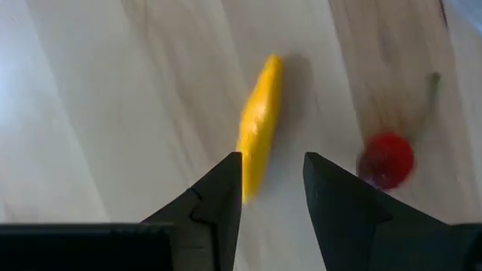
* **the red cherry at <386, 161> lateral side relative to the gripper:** right
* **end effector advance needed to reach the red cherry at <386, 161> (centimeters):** 1.1
